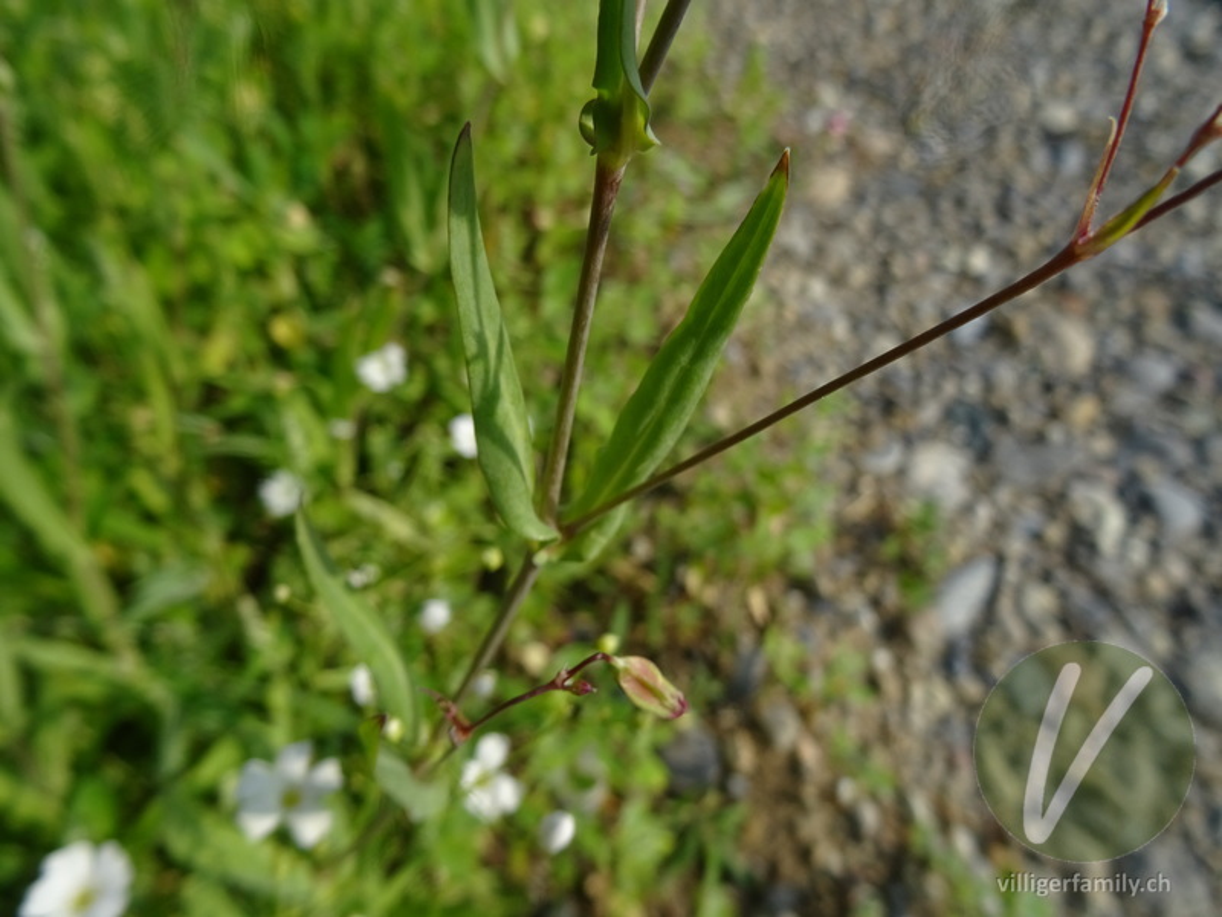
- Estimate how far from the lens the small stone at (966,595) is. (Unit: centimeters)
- The small stone at (966,595) lies at roughly 27.4 centimeters from the camera.
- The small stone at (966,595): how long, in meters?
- The length of the small stone at (966,595) is about 0.021 meters.
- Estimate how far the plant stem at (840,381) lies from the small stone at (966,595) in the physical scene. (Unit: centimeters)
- Measured in 3D, the distance from the small stone at (966,595) to the plant stem at (840,381) is 19.3 centimeters.
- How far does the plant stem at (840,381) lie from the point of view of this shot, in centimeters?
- Measured from the camera, the plant stem at (840,381) is 9.7 centimeters away.
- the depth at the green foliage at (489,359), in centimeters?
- The range from the camera to the green foliage at (489,359) is 10.9 centimeters.
